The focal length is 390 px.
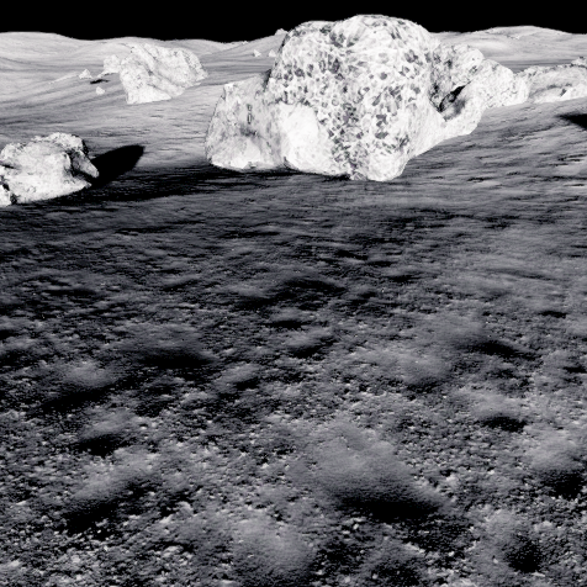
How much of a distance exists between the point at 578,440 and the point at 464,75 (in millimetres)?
35146

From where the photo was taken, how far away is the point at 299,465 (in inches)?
209

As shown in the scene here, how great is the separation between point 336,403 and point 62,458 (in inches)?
154

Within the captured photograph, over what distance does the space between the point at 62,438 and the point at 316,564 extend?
378cm

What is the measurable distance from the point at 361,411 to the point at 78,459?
4.04 metres

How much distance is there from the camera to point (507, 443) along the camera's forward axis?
19.0 ft

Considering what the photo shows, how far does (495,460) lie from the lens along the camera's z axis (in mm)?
5528

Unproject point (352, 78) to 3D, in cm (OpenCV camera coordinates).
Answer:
(260, -970, 1738)

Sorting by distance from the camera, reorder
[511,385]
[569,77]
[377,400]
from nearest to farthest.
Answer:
[377,400], [511,385], [569,77]

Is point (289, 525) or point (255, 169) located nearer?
point (289, 525)

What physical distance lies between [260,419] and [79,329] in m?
4.49

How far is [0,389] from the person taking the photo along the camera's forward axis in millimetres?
6329

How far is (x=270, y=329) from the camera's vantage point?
8.12m

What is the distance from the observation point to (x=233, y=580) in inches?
162

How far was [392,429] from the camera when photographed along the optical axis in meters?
5.92

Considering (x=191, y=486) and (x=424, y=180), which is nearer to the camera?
(x=191, y=486)

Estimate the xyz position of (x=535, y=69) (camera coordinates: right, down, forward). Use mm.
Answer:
(20885, -19438, 34075)

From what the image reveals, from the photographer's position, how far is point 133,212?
52.3 feet

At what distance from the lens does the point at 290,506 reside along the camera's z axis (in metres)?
4.82

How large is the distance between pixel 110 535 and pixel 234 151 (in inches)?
828

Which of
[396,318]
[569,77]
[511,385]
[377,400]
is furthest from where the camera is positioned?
[569,77]

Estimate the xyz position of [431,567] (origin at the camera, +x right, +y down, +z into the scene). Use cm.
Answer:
(141, 283, 431)

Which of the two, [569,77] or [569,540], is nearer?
[569,540]
